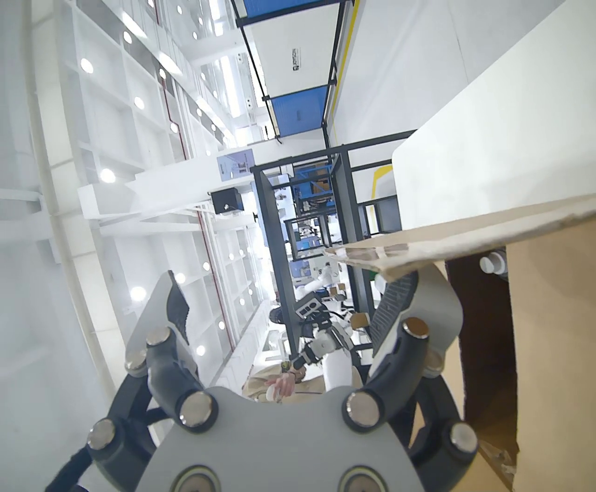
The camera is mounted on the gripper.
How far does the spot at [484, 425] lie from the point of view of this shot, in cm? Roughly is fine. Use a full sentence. Relative to the camera, the spot at [484, 425] sits at a depth of 24 centimetres.
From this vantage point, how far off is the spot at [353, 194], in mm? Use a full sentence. In this image, the depth of the spot at [353, 194] is roughly 840 millimetres.
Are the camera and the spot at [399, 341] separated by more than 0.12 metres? no
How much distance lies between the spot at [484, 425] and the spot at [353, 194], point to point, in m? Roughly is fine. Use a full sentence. The spot at [484, 425] and the spot at [353, 194] are 0.72 metres apart.
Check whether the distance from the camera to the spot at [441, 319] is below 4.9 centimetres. no
